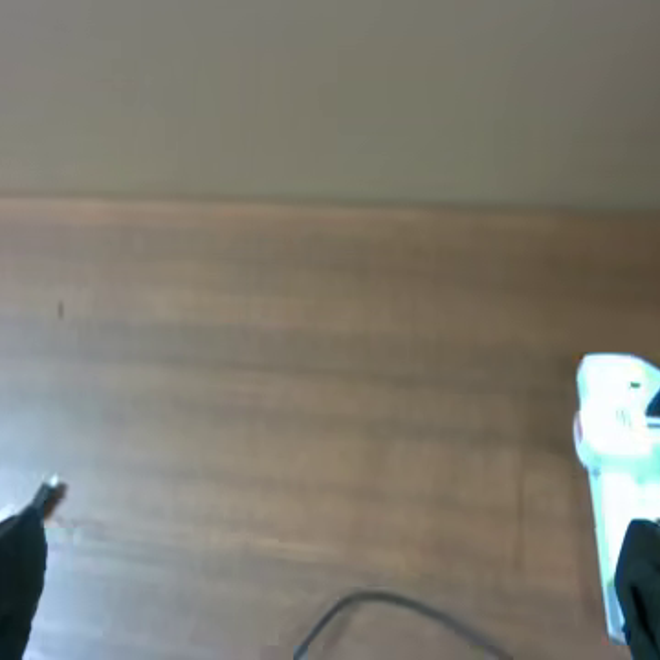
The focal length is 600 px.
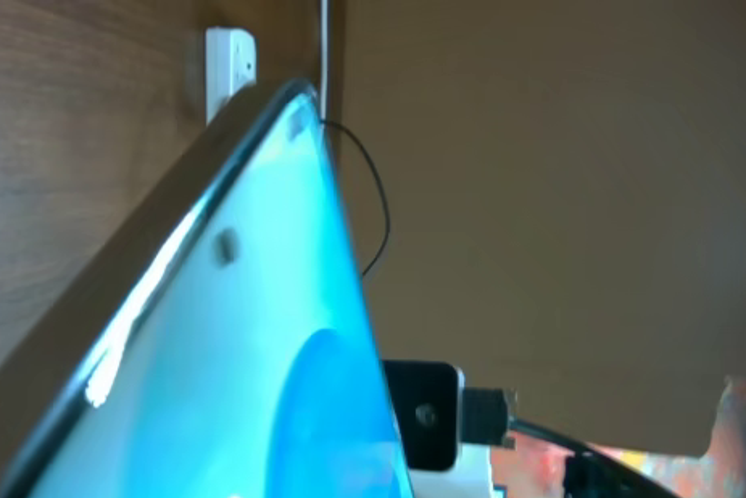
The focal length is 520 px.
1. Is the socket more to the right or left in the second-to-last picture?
right
